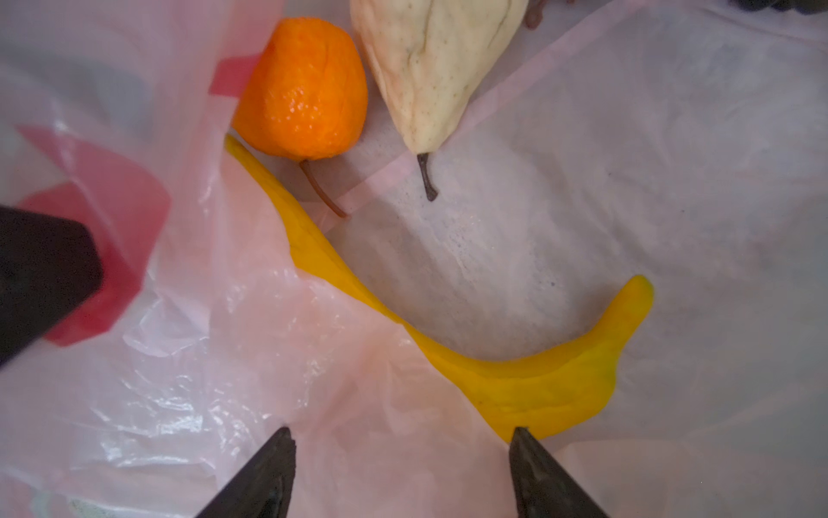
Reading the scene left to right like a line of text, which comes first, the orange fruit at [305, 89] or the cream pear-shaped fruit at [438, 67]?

the orange fruit

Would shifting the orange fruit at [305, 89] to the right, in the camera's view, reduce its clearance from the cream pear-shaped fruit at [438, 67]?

yes

